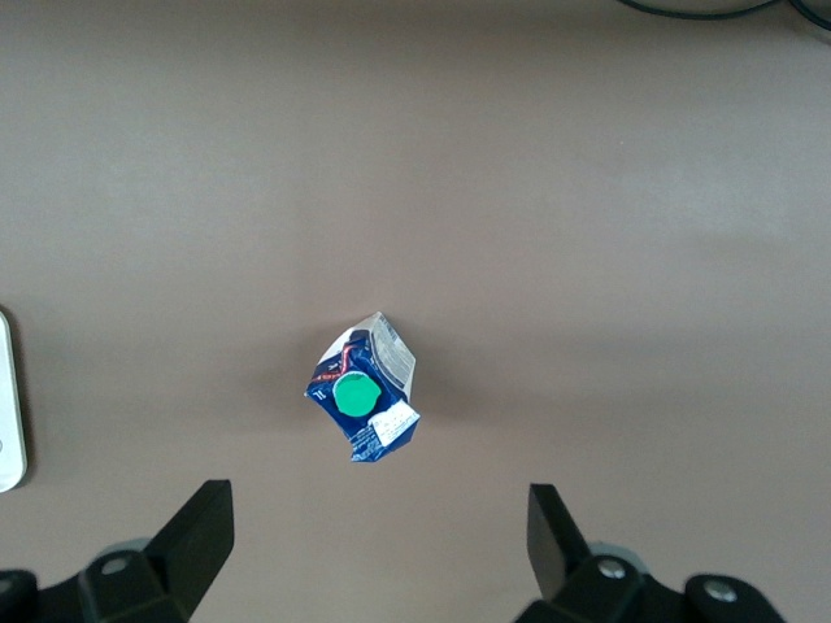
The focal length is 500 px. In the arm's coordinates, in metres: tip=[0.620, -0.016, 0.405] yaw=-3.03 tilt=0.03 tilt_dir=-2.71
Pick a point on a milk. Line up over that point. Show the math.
Milk: pixel (364, 388)
Spot straight below the gripper: (394, 331)
Gap right in the picture ~ -0.021 m
Gap up in the picture ~ -0.018 m
Picture right, in the arm's axes = (cos(yaw), sin(yaw)) = (cos(-3.03), sin(-3.03)) = (-0.994, -0.111)
Picture up, in the arm's axes = (-sin(yaw), cos(yaw)) = (0.111, -0.994)
Move = gap right * picture right + gap up * picture up = -0.021 * (-0.994, -0.111) + (-0.018) * (0.111, -0.994) = (0.019, 0.020) m
Target = tip + move = (0.620, -0.016) + (0.019, 0.020) = (0.639, 0.004) m
Length of the move = sqrt(0.019**2 + 0.020**2) = 0.028 m
Lined up already (within 0.02 m)? 0.028 >= 0.02, so no
